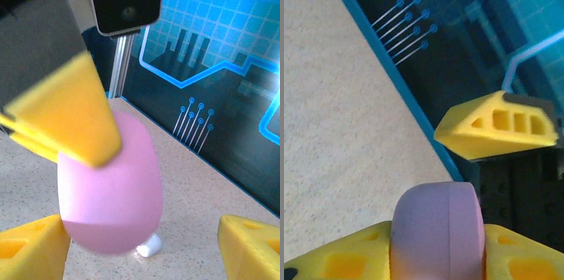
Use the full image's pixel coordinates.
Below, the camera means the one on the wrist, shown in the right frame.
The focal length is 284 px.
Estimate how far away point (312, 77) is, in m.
0.47
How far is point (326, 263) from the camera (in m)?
0.07
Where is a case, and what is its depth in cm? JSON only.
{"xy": [436, 247], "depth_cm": 7.0}
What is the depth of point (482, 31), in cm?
61.6
